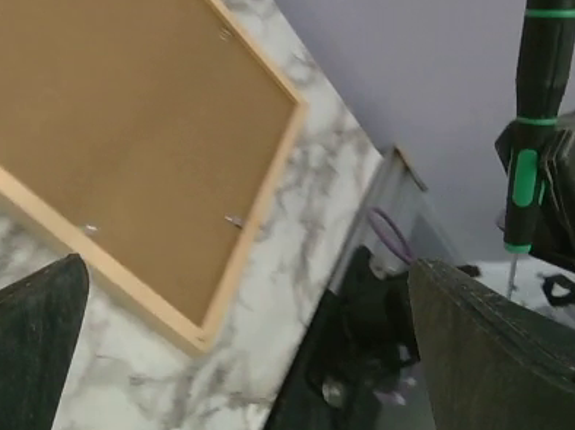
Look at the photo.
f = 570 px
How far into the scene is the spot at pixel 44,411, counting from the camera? About 121 mm
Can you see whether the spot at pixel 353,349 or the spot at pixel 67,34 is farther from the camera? The spot at pixel 353,349
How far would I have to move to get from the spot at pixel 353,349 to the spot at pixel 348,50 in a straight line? About 390 mm
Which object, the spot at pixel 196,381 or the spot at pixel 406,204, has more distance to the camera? The spot at pixel 406,204
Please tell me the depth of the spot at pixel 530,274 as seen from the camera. About 526 mm
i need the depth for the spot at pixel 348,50 About 757 mm
